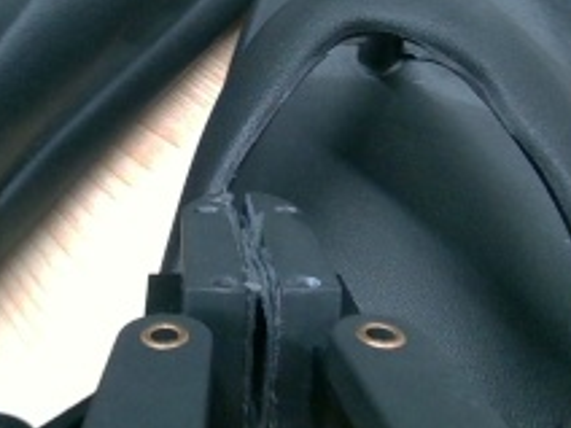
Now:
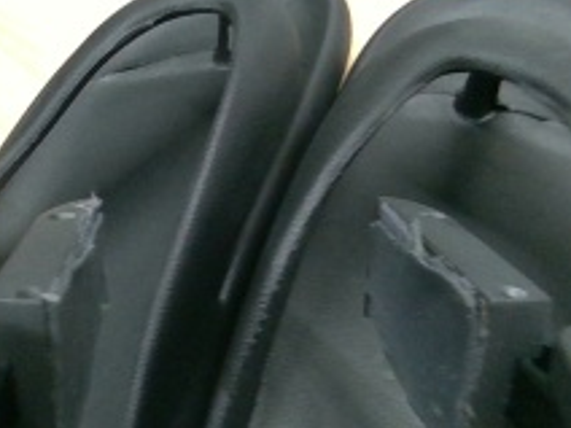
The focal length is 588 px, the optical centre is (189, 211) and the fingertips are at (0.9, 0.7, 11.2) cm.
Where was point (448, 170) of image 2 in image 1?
[362, 132]
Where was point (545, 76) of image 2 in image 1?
[453, 38]
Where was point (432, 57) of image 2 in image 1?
[329, 22]
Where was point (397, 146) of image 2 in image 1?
[305, 108]
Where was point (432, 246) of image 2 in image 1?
[265, 238]
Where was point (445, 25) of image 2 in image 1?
out of view
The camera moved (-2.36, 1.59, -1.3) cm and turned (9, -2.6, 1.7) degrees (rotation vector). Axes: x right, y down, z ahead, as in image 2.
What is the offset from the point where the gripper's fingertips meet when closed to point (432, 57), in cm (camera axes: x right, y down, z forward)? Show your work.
In image 1: (329, 22)
Lens distortion: small
Without the rotation = (329, 22) rotated by (-9, 2.6, -1.7) degrees = (348, 114)
Shift in x = 348 - 432 = -84 px
Pixels from centre = 348 - 189 = 159 px
Depth = (focal length * move right - pixels from centre * move ahead) / shift = (588 * (-2.36) - 159 * (-1.3)) / (-84) = (-1387.68 - (-206.7)) / (-84) = -1180.98 / (-84) = 14.1 cm
Right of the camera = (x - centre x) * depth / focal length = (432 - 189) * 14.1 / 588 = 5.8 cm
Down from the camera = (y - centre y) * depth / focal length = (57 - 211) * 14.1 / 588 = -3.7 cm
From the fingertips = (right, down, depth) - fingertips = (5.8, -3.7, 14.1) - (0.9, 0.7, 11.2) = (4.9, -4.4, 2.9) cm
Between the fingers? no
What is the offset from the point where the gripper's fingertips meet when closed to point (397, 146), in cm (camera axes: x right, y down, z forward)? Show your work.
In image 1: (305, 108)
Lens distortion: small
Without the rotation = (305, 108) rotated by (-9, 2.6, -1.7) degrees = (329, 197)
Shift in x = 329 - 397 = -68 px
Pixels from centre = 329 - 189 = 140 px
Depth = (focal length * move right - pixels from centre * move ahead) / shift = (588 * (-2.36) - 140 * (-1.3)) / (-68) = (-1387.68 - (-182)) / (-68) = -1205.68 / (-68) = 17.7 cm
Right of the camera = (x - centre x) * depth / focal length = (397 - 189) * 17.7 / 588 = 6.3 cm
Down from the camera = (y - centre y) * depth / focal length = (146 - 211) * 17.7 / 588 = -2.0 cm
From the fingertips = (right, down, depth) - fingertips = (6.3, -2.0, 17.7) - (0.9, 0.7, 11.2) = (5.4, -2.7, 6.5) cm
Between the fingers? no
